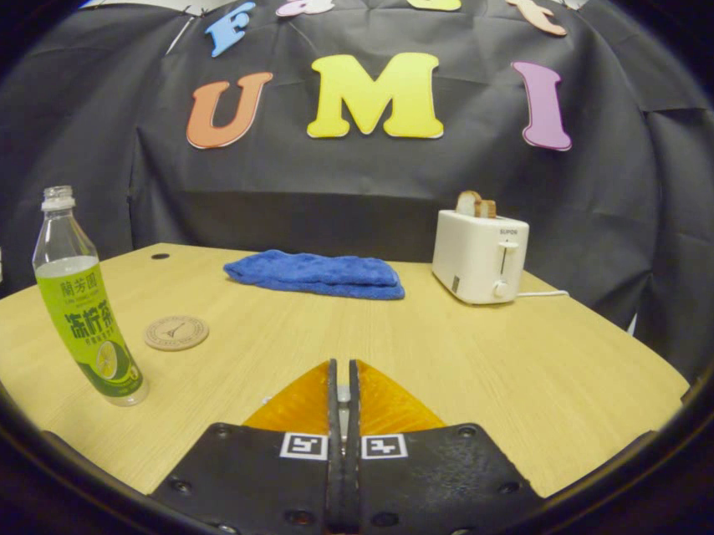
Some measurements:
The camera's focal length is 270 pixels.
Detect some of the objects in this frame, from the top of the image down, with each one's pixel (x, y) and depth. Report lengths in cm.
colorful letter decoration: [405, 80], 54.9 cm
colorful letter decoration: [201, 133], 68.9 cm
white toaster: [480, 260], 40.2 cm
blue towel: [349, 276], 49.1 cm
round wooden coaster: [171, 333], 27.8 cm

